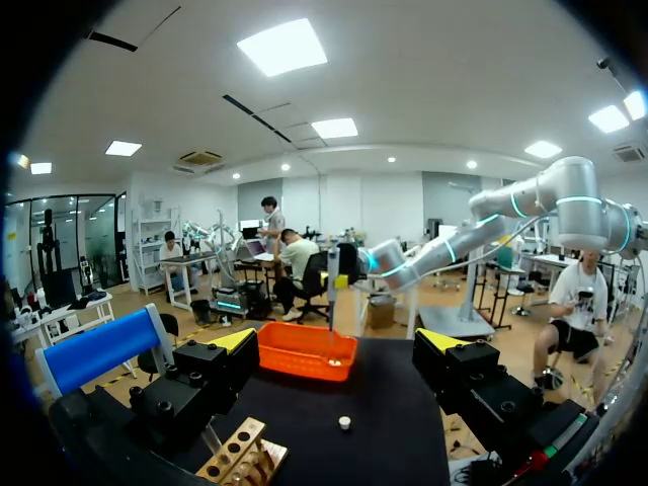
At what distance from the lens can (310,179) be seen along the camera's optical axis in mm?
5497

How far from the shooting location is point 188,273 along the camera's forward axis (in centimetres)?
344.2

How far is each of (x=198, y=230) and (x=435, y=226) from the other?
15.701ft

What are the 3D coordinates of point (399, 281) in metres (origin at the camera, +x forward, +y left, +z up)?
(0.680, -0.214, -0.095)

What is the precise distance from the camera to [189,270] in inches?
137.16

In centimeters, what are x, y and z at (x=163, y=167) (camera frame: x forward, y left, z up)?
(321.8, 361.5, 181.1)

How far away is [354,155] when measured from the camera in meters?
3.91

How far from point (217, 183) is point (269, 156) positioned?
2.50 m

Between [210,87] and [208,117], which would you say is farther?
[208,117]

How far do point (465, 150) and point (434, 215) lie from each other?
2073 millimetres

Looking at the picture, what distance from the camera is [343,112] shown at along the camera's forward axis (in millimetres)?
2373

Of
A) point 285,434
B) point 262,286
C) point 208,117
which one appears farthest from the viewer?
point 262,286

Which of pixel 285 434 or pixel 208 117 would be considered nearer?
pixel 285 434

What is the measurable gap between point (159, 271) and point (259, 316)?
284.9cm

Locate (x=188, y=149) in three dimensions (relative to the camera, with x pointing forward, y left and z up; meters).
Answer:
(2.778, 2.515, 1.795)

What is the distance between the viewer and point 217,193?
5356mm

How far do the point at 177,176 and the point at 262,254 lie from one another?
11.666 ft

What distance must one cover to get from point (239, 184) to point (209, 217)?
1.49 m

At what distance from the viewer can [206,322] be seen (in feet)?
7.42

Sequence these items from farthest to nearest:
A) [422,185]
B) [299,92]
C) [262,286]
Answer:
[422,185] > [262,286] > [299,92]

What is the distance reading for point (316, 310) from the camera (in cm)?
259.9

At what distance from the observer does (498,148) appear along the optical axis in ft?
8.87
